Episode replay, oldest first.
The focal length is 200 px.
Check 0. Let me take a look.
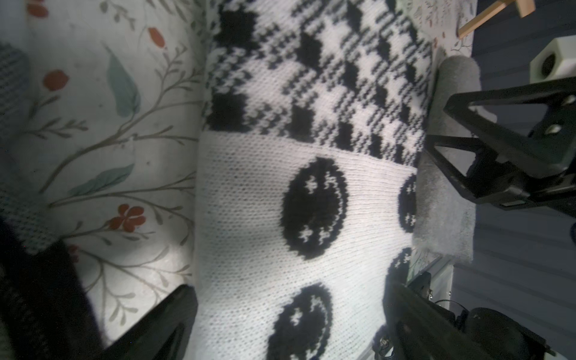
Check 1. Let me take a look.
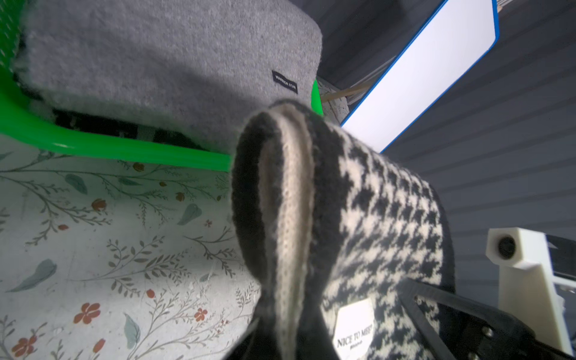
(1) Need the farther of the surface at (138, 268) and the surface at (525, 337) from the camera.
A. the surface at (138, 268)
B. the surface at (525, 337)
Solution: A. the surface at (138, 268)
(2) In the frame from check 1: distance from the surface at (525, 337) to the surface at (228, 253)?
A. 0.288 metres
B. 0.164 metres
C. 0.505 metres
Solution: A. 0.288 metres
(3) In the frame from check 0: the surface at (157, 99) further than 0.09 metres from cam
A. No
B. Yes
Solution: B. Yes
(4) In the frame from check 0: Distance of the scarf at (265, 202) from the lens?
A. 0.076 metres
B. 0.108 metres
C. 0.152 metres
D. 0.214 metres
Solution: B. 0.108 metres
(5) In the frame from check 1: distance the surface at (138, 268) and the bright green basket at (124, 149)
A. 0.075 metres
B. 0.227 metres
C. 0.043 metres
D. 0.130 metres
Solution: D. 0.130 metres
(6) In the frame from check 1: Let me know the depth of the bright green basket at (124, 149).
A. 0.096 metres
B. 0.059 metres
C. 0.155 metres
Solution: C. 0.155 metres
